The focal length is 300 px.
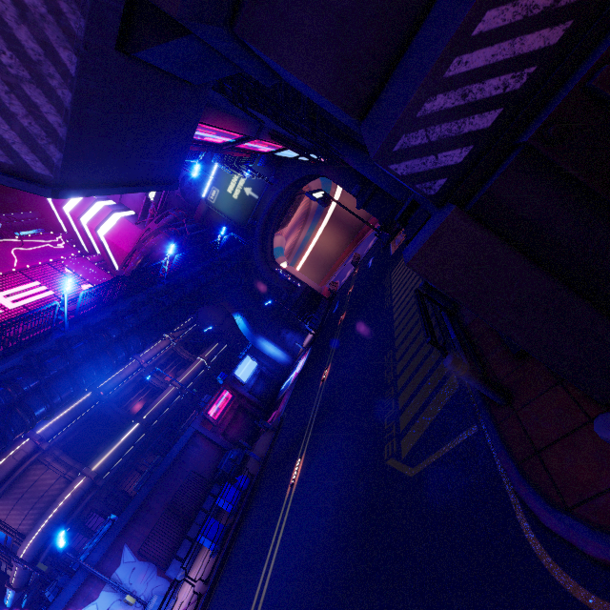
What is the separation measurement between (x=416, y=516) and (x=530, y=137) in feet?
17.9

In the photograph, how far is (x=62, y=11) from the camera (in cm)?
350

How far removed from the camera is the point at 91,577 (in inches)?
573

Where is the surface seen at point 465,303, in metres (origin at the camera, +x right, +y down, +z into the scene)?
(1.72, -0.02, 3.27)

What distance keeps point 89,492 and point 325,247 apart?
58838mm

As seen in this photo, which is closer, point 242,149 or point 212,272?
point 242,149

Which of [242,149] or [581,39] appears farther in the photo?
[242,149]

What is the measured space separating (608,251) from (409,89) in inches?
99.1

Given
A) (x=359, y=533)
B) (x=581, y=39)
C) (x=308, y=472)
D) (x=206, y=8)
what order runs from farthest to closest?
(x=308, y=472) → (x=359, y=533) → (x=206, y=8) → (x=581, y=39)

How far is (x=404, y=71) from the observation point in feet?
10.6

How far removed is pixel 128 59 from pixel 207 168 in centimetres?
3513

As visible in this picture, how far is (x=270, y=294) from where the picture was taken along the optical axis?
37000 mm

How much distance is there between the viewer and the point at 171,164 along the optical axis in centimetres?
669

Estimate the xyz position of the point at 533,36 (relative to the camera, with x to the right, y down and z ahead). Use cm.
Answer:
(205, -241, 274)

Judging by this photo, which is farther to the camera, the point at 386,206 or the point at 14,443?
the point at 386,206

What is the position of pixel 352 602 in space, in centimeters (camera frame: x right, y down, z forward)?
(79, 497, 509)

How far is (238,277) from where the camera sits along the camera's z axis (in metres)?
34.2

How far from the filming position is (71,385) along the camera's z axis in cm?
1598

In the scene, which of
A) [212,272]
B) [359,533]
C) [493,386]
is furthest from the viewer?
[212,272]

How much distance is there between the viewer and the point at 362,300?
20547mm

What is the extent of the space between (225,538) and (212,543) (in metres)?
0.61

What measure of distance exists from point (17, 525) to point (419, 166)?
30.8 m

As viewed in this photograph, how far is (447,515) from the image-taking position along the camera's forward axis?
450 cm
